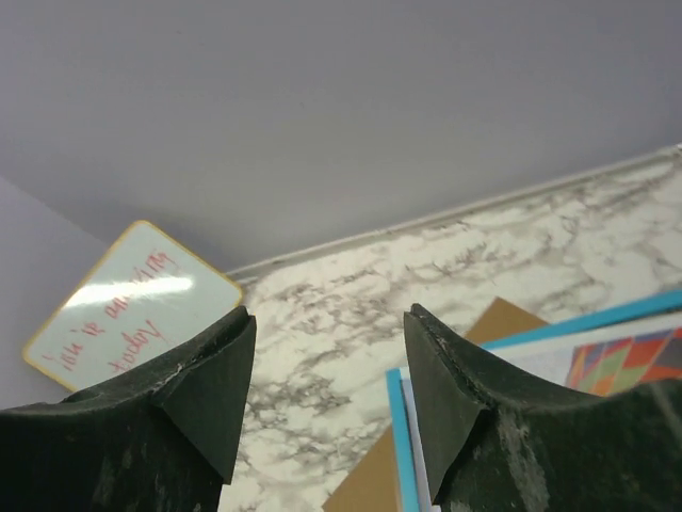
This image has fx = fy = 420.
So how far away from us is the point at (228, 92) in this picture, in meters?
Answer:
0.655 m
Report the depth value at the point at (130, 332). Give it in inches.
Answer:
33.4 in
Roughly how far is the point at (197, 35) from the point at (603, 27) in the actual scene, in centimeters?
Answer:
54.8 cm
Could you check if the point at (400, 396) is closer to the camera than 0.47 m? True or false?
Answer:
false
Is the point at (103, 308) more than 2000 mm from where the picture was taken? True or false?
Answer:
false
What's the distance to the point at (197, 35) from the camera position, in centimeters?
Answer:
58.1 cm
